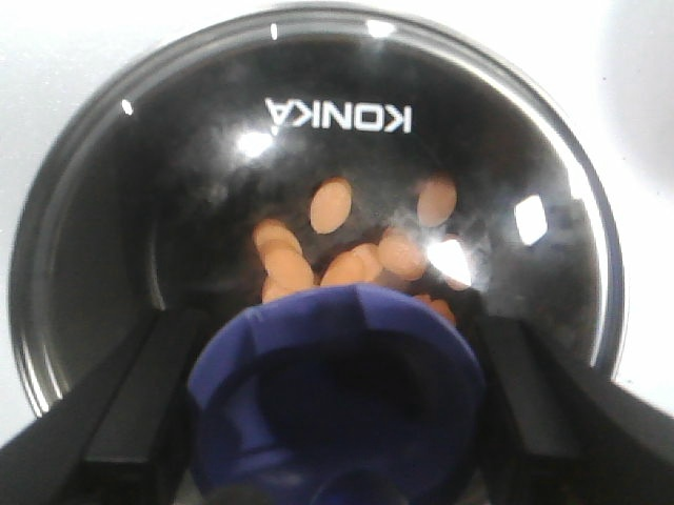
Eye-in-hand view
Taking depth into account, the spot at (432,465) and the spot at (298,370) are 29 millimeters apart.
Taking depth into account, the spot at (94,210) and the spot at (652,200) are 248 millimeters apart.
The distance from the camera to the spot at (555,146) comes out to 194 millimeters.
The spot at (26,256) and the spot at (555,146) sit about 190 millimeters from each other.
